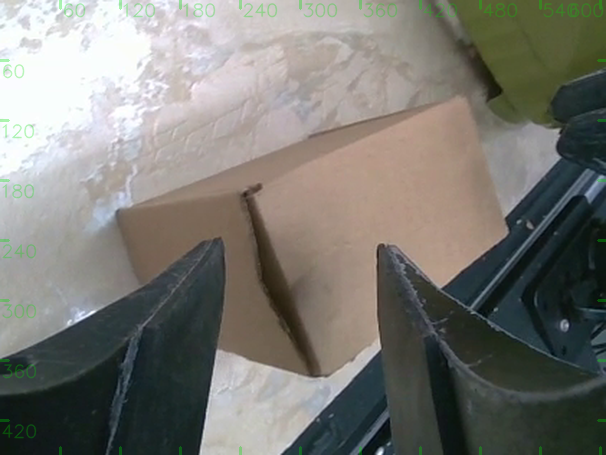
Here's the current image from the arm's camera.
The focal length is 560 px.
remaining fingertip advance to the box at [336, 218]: 2 centimeters.
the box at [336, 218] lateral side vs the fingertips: Right.
